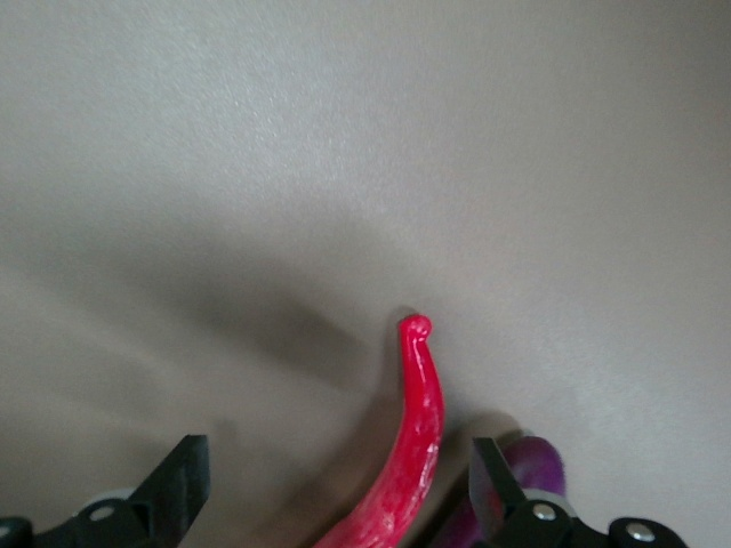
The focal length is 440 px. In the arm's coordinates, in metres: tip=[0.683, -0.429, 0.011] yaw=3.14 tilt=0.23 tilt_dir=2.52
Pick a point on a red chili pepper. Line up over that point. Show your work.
Red chili pepper: at (384, 514)
Where the gripper would land: (336, 424)
Offset right in the image ≈ 0.013 m
Offset up in the image ≈ -0.024 m
Image right, in the arm's axes = (cos(yaw), sin(yaw)) = (cos(3.14), sin(3.14)) = (-1.000, 0.002)
Image up, in the arm's axes = (-sin(yaw), cos(yaw)) = (-0.002, -1.000)
Move = offset right × image right + offset up × image up = 0.013 × (-1.000, 0.002) + (-0.024) × (-0.002, -1.000) = (-0.013, 0.024) m
New position = tip + move = (0.683, -0.429) + (-0.013, 0.024) = (0.670, -0.405) m
Length of the move = √((-0.013)² + 0.024²) = 0.027 m
Lined up before the move (within 0.02 m)? 0.027 ≥ 0.02, so no
